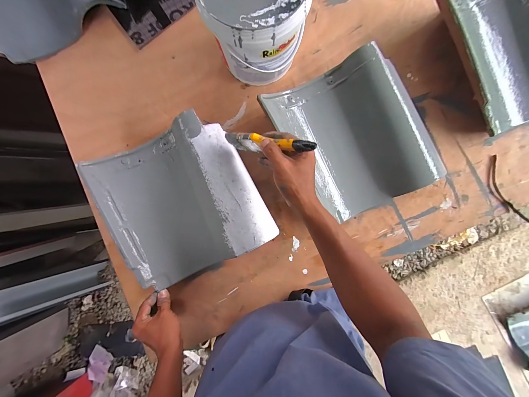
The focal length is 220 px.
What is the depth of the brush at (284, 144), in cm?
38.5
